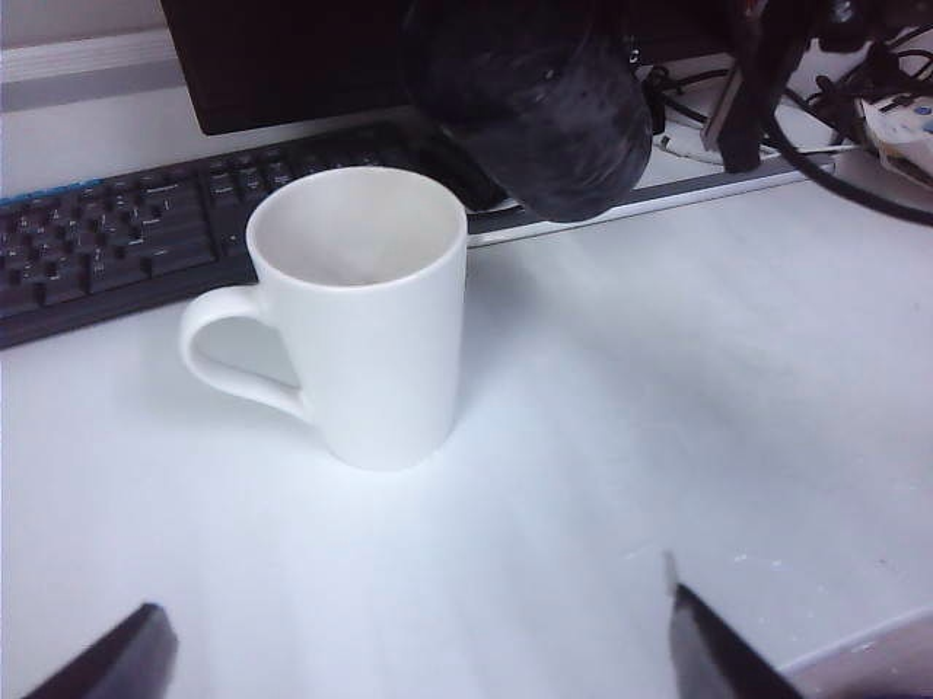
1. Determine whether the white cup @ (365,313) is within 2.9 inches of the end-effector fingertips.
No
2. Check whether the black cup @ (532,88) lies right of the TCP.
Yes
3. fingers to the keyboard @ (117,248) how far
Give it in inches. Just the number.
15.4
4. What's the z-distance of the black cup @ (532,88) from the camera? Give it in inches. Just the number.
9.0
